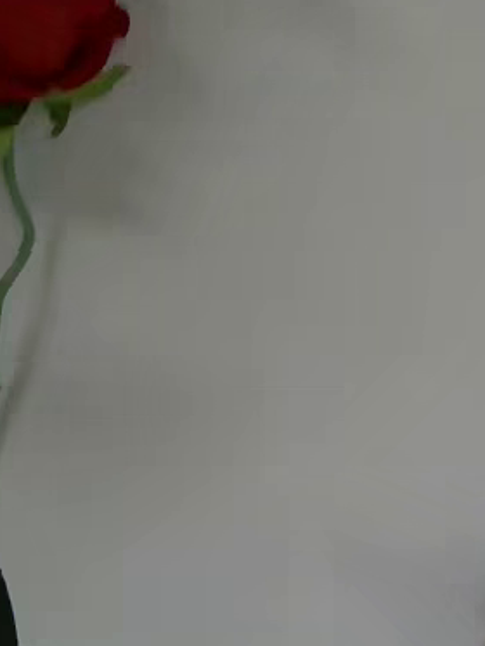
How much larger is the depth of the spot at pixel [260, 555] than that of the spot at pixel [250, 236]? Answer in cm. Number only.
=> 4.9
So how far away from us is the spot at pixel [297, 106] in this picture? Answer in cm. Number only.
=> 23.6
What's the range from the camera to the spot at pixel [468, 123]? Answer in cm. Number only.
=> 22.2
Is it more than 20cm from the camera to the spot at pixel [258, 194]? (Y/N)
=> Y
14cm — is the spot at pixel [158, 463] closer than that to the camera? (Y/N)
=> N
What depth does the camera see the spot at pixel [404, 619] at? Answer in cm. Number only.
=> 29.8
